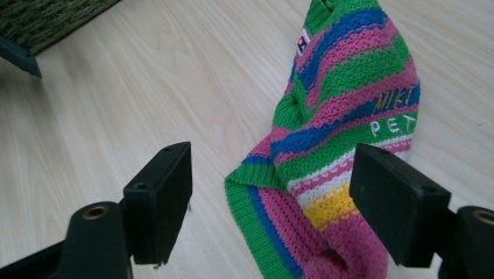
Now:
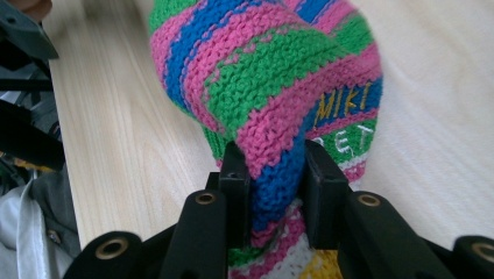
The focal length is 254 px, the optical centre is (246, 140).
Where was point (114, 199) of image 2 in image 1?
[11, 228]
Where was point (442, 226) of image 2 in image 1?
[206, 216]
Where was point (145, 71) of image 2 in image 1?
[40, 127]
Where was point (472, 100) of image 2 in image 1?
[229, 138]
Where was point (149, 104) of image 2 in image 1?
[42, 152]
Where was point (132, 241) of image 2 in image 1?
on the gripper
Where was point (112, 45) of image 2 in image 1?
[16, 107]
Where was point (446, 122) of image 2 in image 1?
[216, 152]
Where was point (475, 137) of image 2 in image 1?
[228, 160]
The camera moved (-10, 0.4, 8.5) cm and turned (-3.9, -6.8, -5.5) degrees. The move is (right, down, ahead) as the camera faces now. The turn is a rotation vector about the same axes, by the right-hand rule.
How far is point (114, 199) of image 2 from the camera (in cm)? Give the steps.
In image 1: (11, 228)
Lens distortion: small
Corrected for the turn = (11, 228) rotated by (3.9, 6.8, 5.5) degrees = (59, 183)
Parallax in x = 59 - 114 = -55 px
Pixels from centre = 59 - 246 = -187 px
Depth = (focal length * move right - pixels from centre * move ahead) / parallax = (254 * (-10) - (-187) * 8.5) / (-55) = (-2540 - (-1589.5)) / (-55) = -950.5 / (-55) = 17.3 cm
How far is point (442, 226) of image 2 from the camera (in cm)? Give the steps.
In image 1: (206, 216)
Lens distortion: small
Corrected for the turn = (206, 216) rotated by (3.9, 6.8, 5.5) degrees = (231, 194)
Parallax in x = 231 - 442 = -211 px
Pixels from centre = 231 - 246 = -15 px
Depth = (focal length * move right - pixels from centre * move ahead) / parallax = (254 * (-10) - (-15) * 8.5) / (-211) = (-2540 - (-127.5)) / (-211) = -2412.5 / (-211) = 11.4 cm
